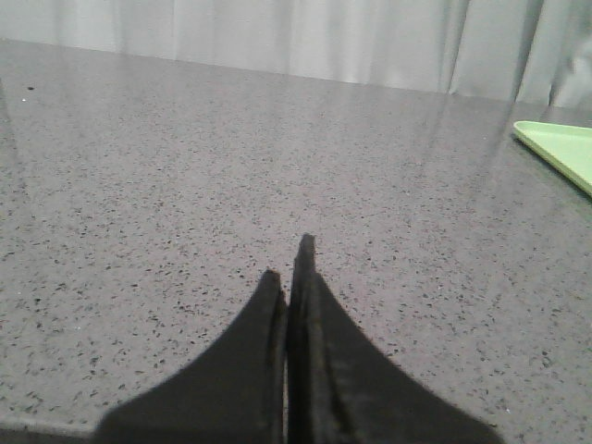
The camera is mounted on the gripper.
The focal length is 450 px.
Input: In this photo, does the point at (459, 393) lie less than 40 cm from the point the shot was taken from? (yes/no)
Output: Yes.
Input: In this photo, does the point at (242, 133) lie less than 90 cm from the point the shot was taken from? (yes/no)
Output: Yes.
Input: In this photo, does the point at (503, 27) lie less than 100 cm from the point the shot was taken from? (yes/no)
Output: Yes.
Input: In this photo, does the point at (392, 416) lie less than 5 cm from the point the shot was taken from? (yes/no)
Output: No.
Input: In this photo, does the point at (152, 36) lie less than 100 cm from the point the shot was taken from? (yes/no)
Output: Yes.
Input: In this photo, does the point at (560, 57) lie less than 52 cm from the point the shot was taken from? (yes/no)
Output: No.
